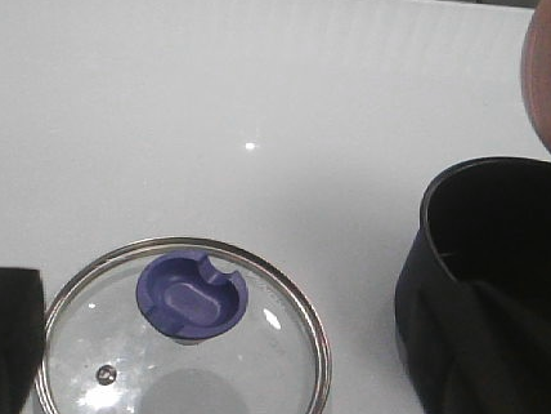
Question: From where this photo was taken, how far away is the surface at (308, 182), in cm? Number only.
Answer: 52.7

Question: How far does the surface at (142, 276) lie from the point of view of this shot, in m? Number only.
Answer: 0.349

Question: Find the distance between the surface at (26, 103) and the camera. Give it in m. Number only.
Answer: 0.548

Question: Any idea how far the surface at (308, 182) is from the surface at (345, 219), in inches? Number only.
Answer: 2.0

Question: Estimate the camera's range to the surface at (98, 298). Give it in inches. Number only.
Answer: 15.9

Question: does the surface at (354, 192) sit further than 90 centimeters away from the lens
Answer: No.

